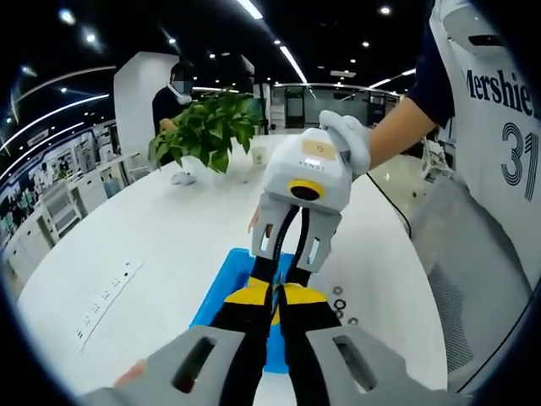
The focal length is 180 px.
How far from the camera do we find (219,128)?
1.491 feet

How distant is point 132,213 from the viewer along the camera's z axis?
1.603 feet

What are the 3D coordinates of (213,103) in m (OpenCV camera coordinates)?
(-0.204, -0.340, 0.517)

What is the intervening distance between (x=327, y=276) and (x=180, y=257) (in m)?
0.29

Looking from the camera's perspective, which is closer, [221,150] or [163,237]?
[163,237]

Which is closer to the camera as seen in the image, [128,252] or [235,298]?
[235,298]

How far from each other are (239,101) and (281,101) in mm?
5837

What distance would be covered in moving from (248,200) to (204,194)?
17.1cm

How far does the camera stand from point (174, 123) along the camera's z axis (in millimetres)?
537

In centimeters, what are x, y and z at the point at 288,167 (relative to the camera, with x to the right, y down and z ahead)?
(1.1, -2.4, 12.1)

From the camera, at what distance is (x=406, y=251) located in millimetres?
284

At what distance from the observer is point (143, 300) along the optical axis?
0.708 ft

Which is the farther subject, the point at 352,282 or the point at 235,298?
the point at 352,282

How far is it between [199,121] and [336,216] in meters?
0.51

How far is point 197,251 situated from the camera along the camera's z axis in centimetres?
33.6

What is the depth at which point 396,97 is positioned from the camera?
163.11 inches

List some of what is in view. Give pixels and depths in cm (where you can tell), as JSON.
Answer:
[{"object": "numbered shirt", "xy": [499, 127]}, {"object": "potted plant", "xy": [207, 131], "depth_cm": 47.2}]

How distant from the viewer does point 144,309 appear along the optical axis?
0.20 metres
